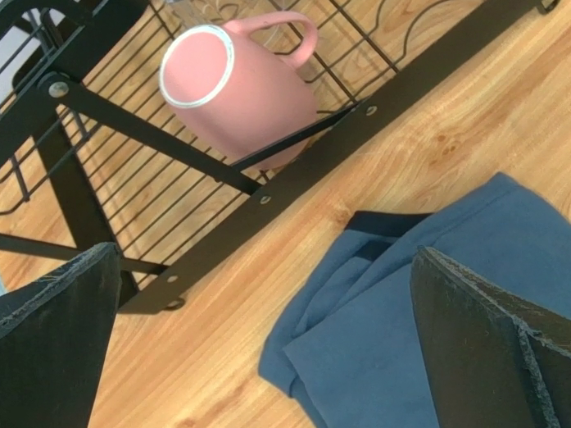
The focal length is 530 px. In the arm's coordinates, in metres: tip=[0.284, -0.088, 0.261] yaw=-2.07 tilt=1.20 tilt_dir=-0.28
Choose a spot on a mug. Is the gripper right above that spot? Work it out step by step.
Mug: pixel (235, 92)
Spot straight below the gripper: (444, 310)
Offset right in the image: about -0.096 m
Offset up in the image: about 0.131 m
Image right, in the arm's axes = (cos(yaw), sin(yaw)) = (cos(-2.07), sin(-2.07)) = (-0.479, -0.878)
Image up, in the arm's axes = (-sin(yaw), cos(yaw)) = (0.878, -0.479)
Move = offset right * image right + offset up * image up = -0.096 * (-0.479, -0.878) + 0.131 * (0.878, -0.479) = (0.161, 0.022) m
Target = tip + move = (0.284, -0.088) + (0.161, 0.022) = (0.445, -0.066) m
Distance to move = sqrt(0.161^2 + 0.022^2) = 0.162 m
Lined up (within 0.02 m)? 0.162 >= 0.02, so no
